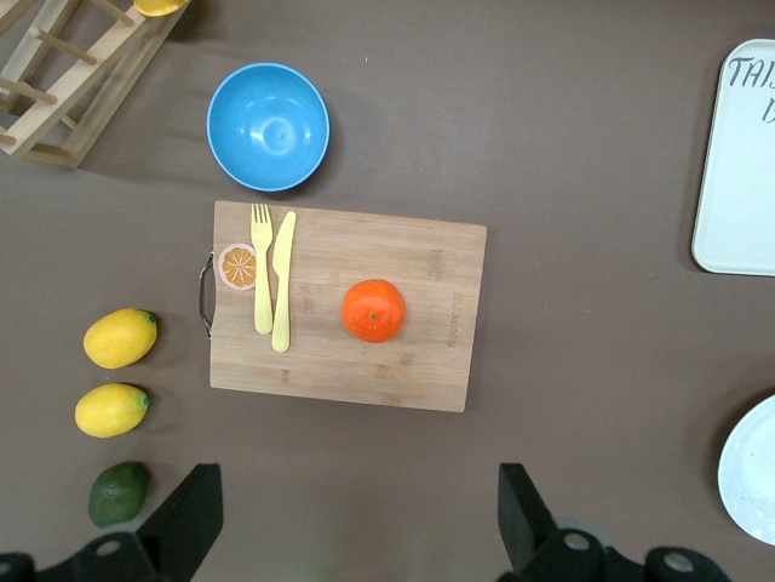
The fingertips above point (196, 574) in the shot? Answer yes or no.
yes

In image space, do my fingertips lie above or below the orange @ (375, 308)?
below

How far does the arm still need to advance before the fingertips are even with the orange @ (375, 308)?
0.359 m

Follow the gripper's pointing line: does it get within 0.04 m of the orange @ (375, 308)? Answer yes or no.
yes

